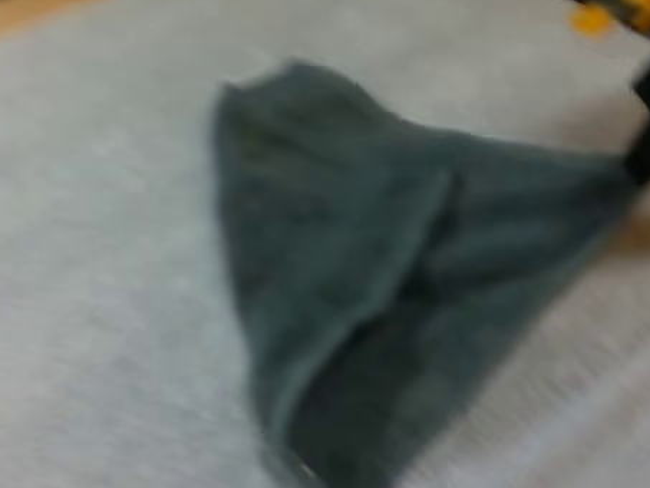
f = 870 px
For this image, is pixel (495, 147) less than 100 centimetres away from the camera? yes
